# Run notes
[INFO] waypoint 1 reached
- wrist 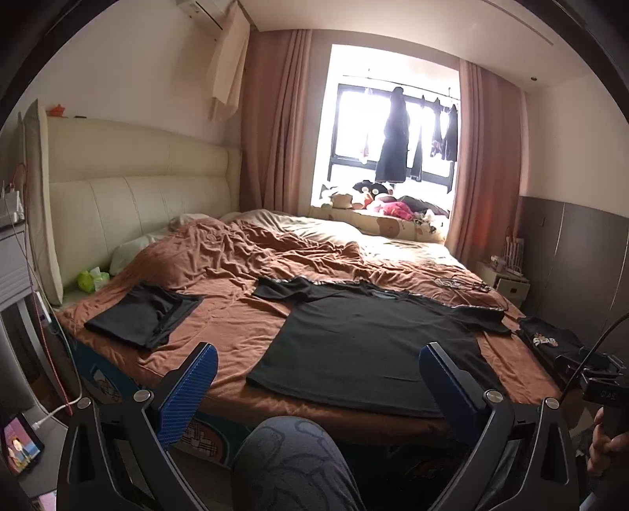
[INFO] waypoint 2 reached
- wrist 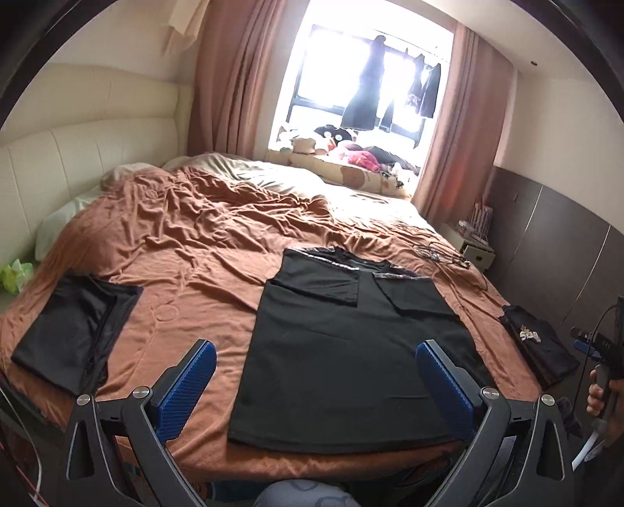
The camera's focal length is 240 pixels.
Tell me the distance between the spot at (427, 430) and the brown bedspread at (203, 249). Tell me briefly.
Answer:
Roughly 71.0cm.
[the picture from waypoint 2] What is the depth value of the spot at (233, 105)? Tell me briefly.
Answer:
Roughly 118.3cm from the viewpoint.
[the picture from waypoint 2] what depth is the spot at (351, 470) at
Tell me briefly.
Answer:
Its depth is about 24.8cm.
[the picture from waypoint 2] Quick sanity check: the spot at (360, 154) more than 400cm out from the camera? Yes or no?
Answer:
no
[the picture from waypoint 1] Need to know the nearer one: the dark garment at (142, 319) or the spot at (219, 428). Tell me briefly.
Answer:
The spot at (219, 428) is the nearer one.
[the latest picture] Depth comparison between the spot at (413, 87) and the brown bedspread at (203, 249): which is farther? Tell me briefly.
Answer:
The spot at (413, 87) is more distant.
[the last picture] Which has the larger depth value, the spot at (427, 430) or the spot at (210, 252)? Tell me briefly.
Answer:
The spot at (210, 252) is the farther one.
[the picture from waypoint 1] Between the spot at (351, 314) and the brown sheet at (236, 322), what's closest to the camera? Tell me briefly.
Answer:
The brown sheet at (236, 322), by the look of it.
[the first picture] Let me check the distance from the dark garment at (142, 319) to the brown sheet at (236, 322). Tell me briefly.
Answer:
The distance is about 25.6cm.
